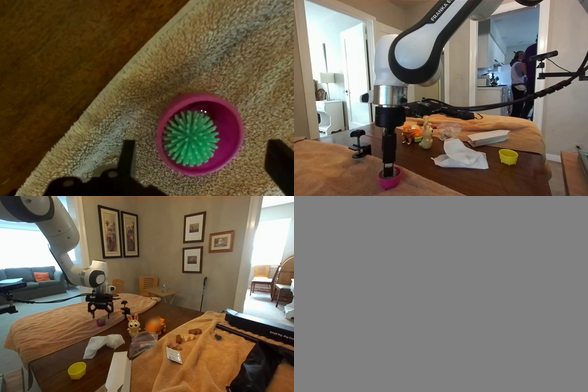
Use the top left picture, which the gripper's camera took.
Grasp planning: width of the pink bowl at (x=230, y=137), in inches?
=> 2.3in.
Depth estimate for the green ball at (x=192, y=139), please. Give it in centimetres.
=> 16.7cm.
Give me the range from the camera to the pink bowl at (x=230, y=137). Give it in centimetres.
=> 17.7cm.
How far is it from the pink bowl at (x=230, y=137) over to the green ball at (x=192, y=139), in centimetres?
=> 2.9cm.
